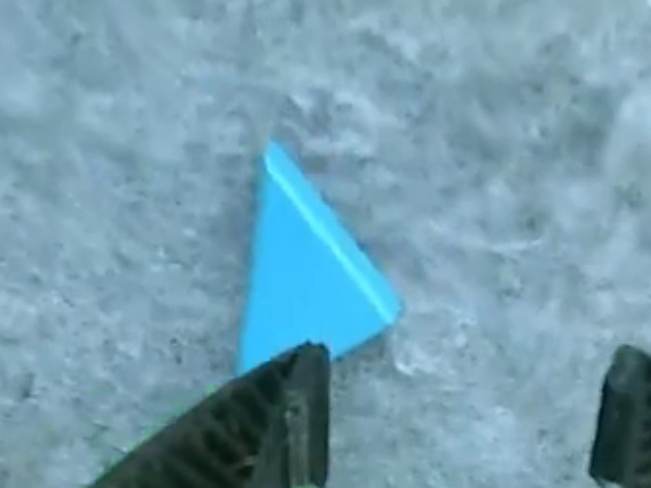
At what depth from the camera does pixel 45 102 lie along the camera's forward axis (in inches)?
5.79

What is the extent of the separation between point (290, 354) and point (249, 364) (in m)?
0.032

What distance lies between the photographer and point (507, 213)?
0.453 ft

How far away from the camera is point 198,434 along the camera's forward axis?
10.5cm

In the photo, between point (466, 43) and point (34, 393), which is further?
point (34, 393)

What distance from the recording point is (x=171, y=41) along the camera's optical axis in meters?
0.141

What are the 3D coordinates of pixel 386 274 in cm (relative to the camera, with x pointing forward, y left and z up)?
(14.4, -1.0, -0.5)

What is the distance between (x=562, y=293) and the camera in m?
0.140

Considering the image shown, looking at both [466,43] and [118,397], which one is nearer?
[466,43]

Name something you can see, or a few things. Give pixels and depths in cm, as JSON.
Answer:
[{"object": "light-blue triangle", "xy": [307, 272], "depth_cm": 13.9}]

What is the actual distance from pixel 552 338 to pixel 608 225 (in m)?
0.021

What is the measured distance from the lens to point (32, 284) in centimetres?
15.6

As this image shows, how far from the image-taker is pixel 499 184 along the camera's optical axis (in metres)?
0.137

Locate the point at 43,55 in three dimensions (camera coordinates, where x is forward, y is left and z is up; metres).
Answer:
(0.145, 0.045, 0.031)

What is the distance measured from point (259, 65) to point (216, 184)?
0.021 m

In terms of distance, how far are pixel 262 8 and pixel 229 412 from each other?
0.209 ft

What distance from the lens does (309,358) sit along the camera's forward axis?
11.8cm

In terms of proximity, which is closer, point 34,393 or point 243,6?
point 243,6
